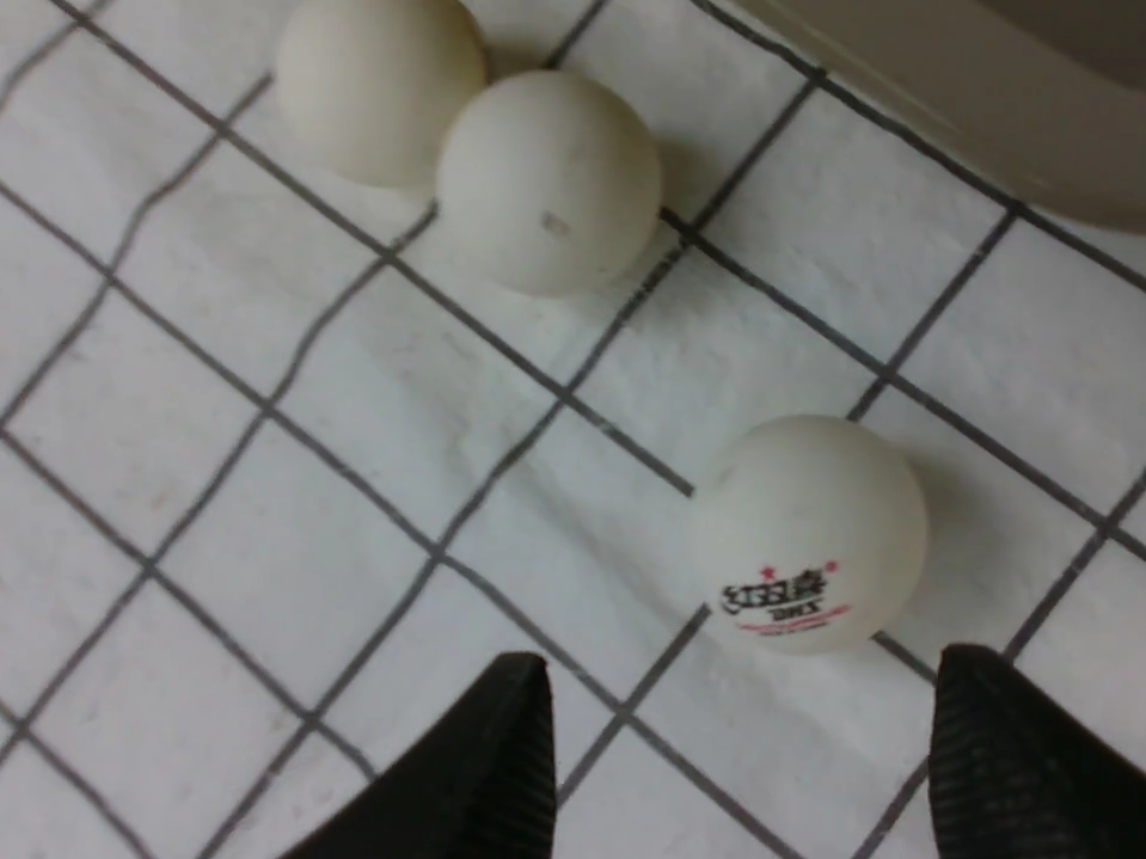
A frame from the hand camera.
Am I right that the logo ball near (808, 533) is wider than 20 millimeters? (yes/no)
yes
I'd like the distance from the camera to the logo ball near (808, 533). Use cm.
I'd say 16.5 centimeters.
